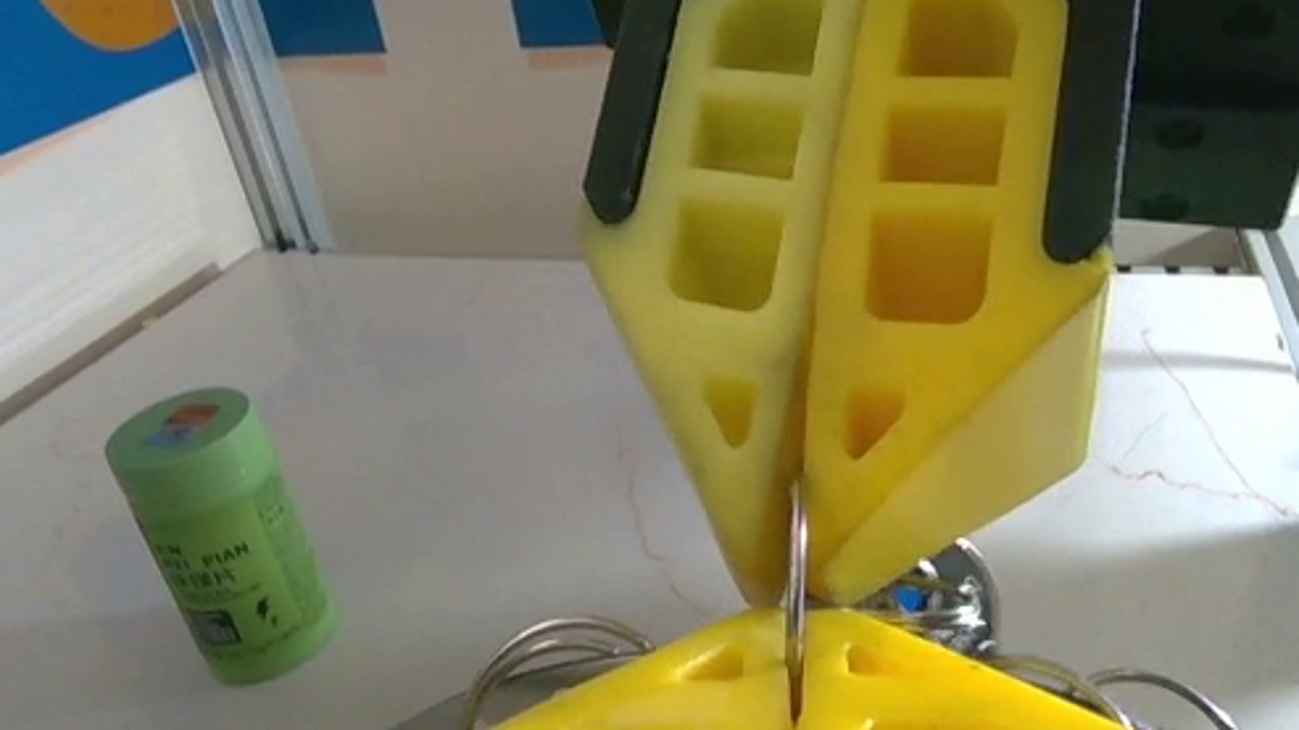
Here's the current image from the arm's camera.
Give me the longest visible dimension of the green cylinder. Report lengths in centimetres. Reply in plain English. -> close to 11.4 cm
